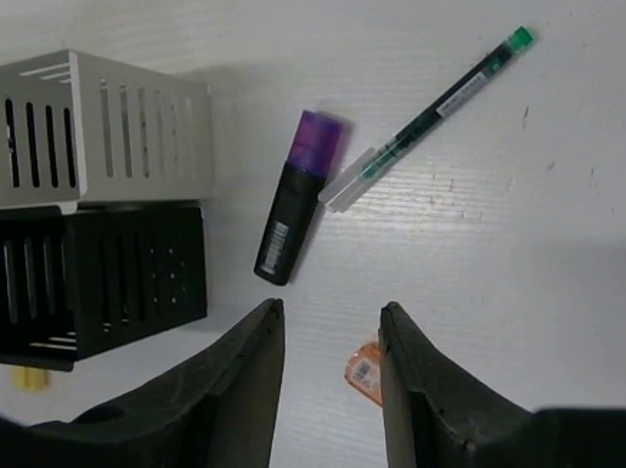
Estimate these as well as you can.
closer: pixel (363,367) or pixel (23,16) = Pixel (363,367)
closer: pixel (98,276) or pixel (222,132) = Pixel (98,276)
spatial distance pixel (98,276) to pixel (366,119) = 0.169 metres
